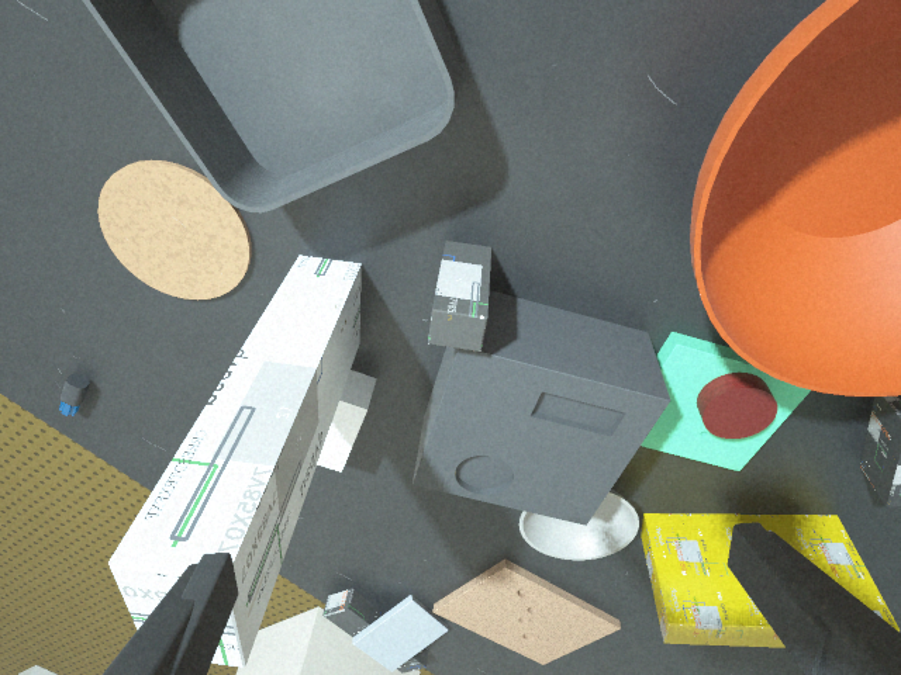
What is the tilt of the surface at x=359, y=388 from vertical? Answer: around 0°
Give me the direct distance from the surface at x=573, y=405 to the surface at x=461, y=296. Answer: around 9.9 centimeters
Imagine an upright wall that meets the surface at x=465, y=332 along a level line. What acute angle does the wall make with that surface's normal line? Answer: around 0°
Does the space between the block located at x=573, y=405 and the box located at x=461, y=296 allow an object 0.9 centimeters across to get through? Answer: nope
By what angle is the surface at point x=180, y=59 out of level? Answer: around 89°
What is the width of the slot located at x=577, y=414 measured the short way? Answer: around 2.1 centimeters
